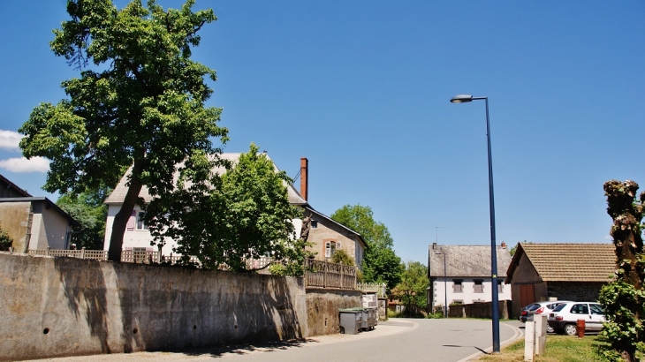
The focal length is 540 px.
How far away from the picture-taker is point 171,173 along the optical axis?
15891 millimetres

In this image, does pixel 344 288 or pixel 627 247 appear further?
pixel 344 288

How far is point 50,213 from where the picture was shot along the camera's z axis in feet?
111

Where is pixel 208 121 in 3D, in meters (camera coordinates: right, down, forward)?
(-3.40, -1.77, 16.05)

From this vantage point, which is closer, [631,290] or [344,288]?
[631,290]

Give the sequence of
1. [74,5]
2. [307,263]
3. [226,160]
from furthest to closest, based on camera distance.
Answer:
1. [307,263]
2. [226,160]
3. [74,5]

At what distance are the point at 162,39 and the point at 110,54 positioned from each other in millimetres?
1451

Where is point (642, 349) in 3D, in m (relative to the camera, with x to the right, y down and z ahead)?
(7.37, 3.87, 12.41)

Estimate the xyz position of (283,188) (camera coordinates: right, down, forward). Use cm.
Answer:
(-141, 27, 1942)

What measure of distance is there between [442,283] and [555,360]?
53833 mm

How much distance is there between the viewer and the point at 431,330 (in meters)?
28.7

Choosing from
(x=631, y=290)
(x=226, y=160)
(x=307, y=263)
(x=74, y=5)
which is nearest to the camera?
(x=631, y=290)

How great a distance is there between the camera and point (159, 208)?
16.7 metres

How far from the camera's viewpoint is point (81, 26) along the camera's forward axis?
15.2 m

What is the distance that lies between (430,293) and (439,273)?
532 cm

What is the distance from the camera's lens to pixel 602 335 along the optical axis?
42.6 feet

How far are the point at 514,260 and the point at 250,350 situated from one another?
2904 centimetres

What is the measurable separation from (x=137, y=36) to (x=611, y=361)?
14353 millimetres

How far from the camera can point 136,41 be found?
14.7 meters

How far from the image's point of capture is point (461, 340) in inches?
858

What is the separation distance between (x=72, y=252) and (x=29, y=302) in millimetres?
15869

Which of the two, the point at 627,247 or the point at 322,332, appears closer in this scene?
the point at 627,247

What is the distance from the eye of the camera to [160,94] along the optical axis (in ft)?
52.0
